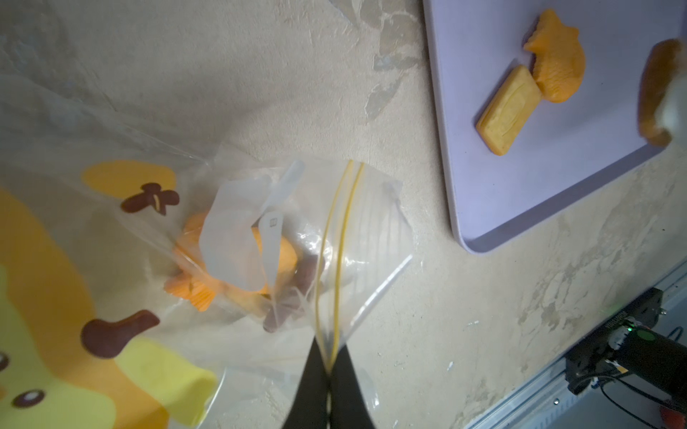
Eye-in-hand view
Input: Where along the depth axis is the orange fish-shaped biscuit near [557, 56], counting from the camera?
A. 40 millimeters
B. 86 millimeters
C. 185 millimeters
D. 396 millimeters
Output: C
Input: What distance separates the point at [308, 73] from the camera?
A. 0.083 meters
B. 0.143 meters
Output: B
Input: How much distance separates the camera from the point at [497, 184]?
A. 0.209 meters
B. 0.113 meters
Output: A
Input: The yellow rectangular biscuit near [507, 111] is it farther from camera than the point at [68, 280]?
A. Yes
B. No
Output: A
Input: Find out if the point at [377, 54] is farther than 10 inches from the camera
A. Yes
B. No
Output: B
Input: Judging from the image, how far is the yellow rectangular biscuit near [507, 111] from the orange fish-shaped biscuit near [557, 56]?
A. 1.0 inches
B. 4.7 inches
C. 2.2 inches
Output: C
